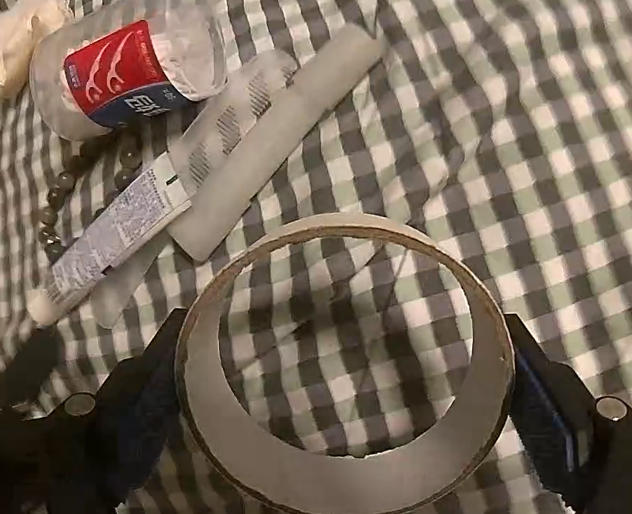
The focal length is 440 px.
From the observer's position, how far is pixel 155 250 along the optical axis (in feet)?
0.695

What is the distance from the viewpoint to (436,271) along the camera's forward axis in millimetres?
171

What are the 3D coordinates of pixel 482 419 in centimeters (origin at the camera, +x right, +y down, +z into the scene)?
(4.2, 4.4, 10.4)

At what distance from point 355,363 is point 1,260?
25.6cm

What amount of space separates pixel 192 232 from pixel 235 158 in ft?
0.132

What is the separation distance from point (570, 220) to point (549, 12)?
0.324 feet

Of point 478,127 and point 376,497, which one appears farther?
point 478,127

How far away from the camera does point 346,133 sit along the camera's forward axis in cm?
18.6

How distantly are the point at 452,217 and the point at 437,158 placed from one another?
0.026 m

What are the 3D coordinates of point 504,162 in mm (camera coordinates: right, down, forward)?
(77, -38, 166)

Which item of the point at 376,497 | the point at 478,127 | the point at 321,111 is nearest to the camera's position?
the point at 376,497

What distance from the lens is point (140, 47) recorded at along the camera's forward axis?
0.168 m

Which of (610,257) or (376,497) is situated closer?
(376,497)

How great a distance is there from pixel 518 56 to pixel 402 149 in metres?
0.069

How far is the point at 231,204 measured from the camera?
0.656 ft

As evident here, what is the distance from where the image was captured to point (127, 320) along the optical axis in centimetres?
21.2

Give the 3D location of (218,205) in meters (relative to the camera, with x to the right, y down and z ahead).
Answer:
(-0.045, -0.023, 0.200)

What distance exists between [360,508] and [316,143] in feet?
0.480

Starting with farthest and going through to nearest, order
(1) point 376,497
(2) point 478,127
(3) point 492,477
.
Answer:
1. (2) point 478,127
2. (3) point 492,477
3. (1) point 376,497

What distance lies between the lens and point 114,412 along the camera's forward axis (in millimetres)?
74

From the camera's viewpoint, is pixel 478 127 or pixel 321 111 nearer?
pixel 478 127

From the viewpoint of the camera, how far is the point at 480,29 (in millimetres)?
169

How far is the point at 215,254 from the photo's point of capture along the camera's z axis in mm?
201
